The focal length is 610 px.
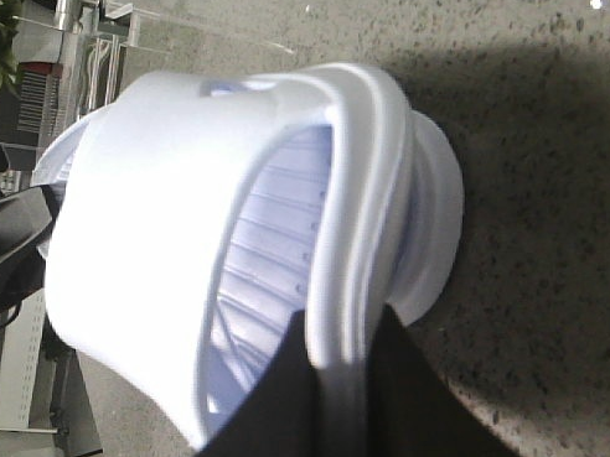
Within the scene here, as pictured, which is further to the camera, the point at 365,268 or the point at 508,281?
the point at 508,281

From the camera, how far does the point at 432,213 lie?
7.10 inches

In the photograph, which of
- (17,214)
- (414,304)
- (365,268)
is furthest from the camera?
(17,214)

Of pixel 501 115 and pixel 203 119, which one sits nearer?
pixel 203 119

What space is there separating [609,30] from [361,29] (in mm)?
126

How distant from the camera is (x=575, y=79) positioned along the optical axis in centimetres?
15.5

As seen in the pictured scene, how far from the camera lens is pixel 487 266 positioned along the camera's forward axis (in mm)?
176

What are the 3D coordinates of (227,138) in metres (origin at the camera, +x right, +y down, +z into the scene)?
(-0.018, -0.021, 0.142)

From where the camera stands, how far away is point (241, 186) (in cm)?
13.3

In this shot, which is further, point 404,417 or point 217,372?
point 217,372

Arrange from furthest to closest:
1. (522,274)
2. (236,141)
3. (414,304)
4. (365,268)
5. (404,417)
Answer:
(414,304), (522,274), (236,141), (365,268), (404,417)

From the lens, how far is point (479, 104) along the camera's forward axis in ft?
0.611

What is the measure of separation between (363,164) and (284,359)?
0.037 meters

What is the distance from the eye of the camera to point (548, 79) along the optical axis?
16.2cm

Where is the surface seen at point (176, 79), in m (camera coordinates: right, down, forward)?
(-0.039, -0.045, 0.184)

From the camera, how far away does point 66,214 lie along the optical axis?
0.184 m

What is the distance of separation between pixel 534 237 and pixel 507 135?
32 millimetres

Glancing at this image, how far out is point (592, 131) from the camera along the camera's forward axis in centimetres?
14.9

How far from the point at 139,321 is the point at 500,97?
0.120 meters

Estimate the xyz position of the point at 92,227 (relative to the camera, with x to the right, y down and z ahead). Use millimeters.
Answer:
(-59, -1, 175)

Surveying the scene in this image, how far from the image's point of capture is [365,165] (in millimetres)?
108

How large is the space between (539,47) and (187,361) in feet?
0.411

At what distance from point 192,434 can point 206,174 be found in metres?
0.058
